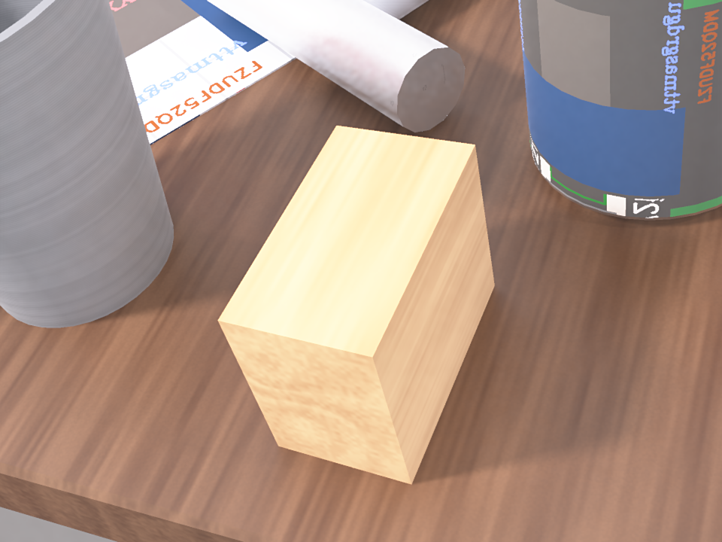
distant one of the surface at (580,159), the block at (366,299) = surface at (580,159)
distance the surface at (560,463) to the block at (366,299) (cm) = 6.1
the surface at (560,463) observed depth (cm) = 21.8
